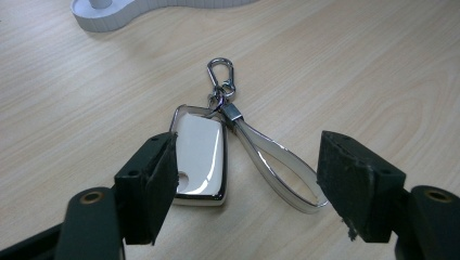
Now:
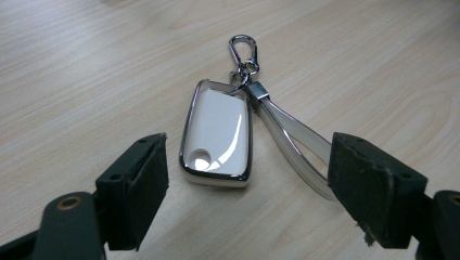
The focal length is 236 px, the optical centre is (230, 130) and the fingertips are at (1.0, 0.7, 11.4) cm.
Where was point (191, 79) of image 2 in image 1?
[172, 104]
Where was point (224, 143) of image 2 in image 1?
[201, 165]
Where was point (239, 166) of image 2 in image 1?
[215, 185]
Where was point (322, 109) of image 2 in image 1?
[297, 124]
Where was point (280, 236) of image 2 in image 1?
[256, 251]
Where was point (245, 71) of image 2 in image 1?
[220, 94]
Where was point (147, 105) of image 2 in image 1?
[131, 132]
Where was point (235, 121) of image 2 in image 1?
[212, 143]
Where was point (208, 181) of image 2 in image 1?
[188, 202]
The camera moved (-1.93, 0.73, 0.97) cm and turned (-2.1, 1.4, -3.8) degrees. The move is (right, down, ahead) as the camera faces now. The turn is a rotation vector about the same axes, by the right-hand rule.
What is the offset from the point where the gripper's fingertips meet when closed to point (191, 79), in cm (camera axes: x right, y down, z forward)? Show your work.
Match in image 1: (172, 104)
Lens distortion: small
Without the rotation = (172, 104) rotated by (2.1, -1.4, 3.8) degrees = (168, 91)
Parallax in x = 168 − 191 = -23 px
Pixels from centre = 168 − 230 = -62 px
Depth = (focal length × move right − pixels from centre × move ahead) / parallax = (236 × (-1.93) − (-62) × 0.97) / (-23) = (-455.48 − (-60.14)) / (-23) = -395.34 / (-23) = 17.2 cm
Right of the camera = (x − centre x) × depth / focal length = (191 − 230) × 17.2 / 236 = -2.8 cm
Down from the camera = (y − centre y) × depth / focal length = (79 − 130) × 17.2 / 236 = -3.7 cm
From the fingertips = (right, down, depth) − fingertips = (-2.8, -3.7, 17.2) − (1.0, 0.7, 11.4) = (-3.8, -4.4, 5.8) cm
Between the fingers? no
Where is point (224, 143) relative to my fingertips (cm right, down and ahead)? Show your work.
Match in image 1: (201, 165)
Lens distortion: small
Without the rotation = (201, 165) rotated by (2.1, -1.4, 3.8) degrees = (193, 154)
Parallax in x = 193 − 224 = -31 px
Pixels from centre = 193 − 230 = -37 px
Depth = (focal length × move right − pixels from centre × move ahead) / parallax = (236 × (-1.93) − (-37) × 0.97) / (-31) = (-455.48 − (-35.89)) / (-31) = -419.59 / (-31) = 13.5 cm
Right of the camera = (x − centre x) × depth / focal length = (224 − 230) × 13.5 / 236 = -0.3 cm
Down from the camera = (y − centre y) × depth / focal length = (143 − 130) × 13.5 / 236 = 0.7 cm
From the fingertips = (right, down, depth) − fingertips = (-0.3, 0.7, 13.5) − (1.0, 0.7, 11.4) = (-1.3, 0.0, 2.1) cm
Between the fingers? no
